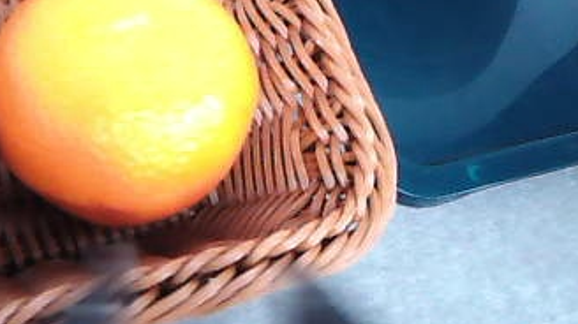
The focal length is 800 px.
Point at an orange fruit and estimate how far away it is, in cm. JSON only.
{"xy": [122, 73], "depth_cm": 20.7}
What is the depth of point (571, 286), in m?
0.287
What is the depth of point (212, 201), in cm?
25.7
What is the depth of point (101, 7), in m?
0.216
